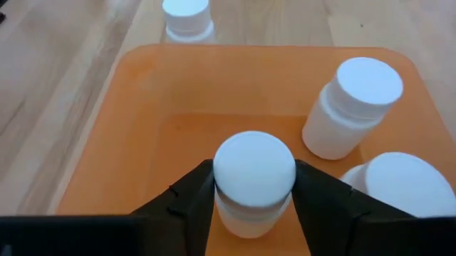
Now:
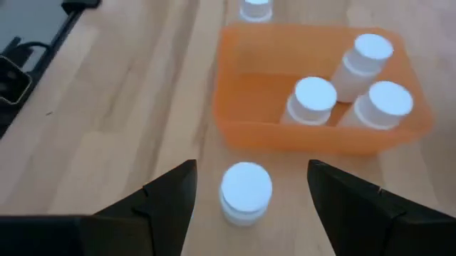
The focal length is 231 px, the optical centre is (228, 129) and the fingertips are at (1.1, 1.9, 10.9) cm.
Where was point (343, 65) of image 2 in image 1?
[320, 106]
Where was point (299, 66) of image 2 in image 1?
[261, 105]
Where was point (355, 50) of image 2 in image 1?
[338, 85]
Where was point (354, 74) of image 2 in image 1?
[338, 123]
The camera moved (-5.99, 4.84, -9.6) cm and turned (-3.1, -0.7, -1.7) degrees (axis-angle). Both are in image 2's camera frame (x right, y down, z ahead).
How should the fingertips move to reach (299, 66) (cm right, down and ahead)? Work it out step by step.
In image 1: (261, 105)
Lens distortion: small
Corrected for the turn = (261, 105) rotated by (3.1, 0.7, 1.7) degrees = (265, 93)
Shift in x = 265 − 299 = -34 px
Pixels from centre = 265 − 228 = 37 px
Depth = (focal length × move right − pixels from centre × move ahead) / shift = (231 × (-5.99) − 37 × (-9.6)) / (-34) = (-1383.69 − (-355.2)) / (-34) = -1028.49 / (-34) = 30.2 cm
Right of the camera = (x − centre x) × depth / focal length = (299 − 228) × 30.2 / 231 = 9.3 cm
Down from the camera = (y − centre y) × depth / focal length = (66 − 129) × 30.2 / 231 = -8.2 cm
Offset = (right, down, depth) − fingertips = (9.3, -8.2, 30.2) − (1.1, 1.9, 10.9) = (8.2, -10.1, 19.3) cm
If I closed now, would that point be between the fingertips? no
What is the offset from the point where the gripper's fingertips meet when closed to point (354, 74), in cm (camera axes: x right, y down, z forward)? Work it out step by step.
In image 1: (338, 123)
Lens distortion: small
Corrected for the turn = (338, 123) rotated by (3.1, 0.7, 1.7) degrees = (342, 114)
Shift in y = 114 − 74 = 40 px
Pixels from centre = 114 − 129 = -15 px
Depth = (focal length × move down − pixels from centre × move ahead) / shift = (231 × 4.84 − (-15) × (-9.6)) / 40 = (1118.04 − 144) / 40 = 974.04 / 40 = 24.4 cm
Right of the camera = (x − centre x) × depth / focal length = (354 − 228) × 24.4 / 231 = 13.3 cm
Down from the camera = (y − centre y) × depth / focal length = (74 − 129) × 24.4 / 231 = -5.8 cm
Offset = (right, down, depth) − fingertips = (13.3, -5.8, 24.4) − (1.1, 1.9, 10.9) = (12.2, -7.7, 13.5) cm
If I closed now, would that point be between the fingertips? no
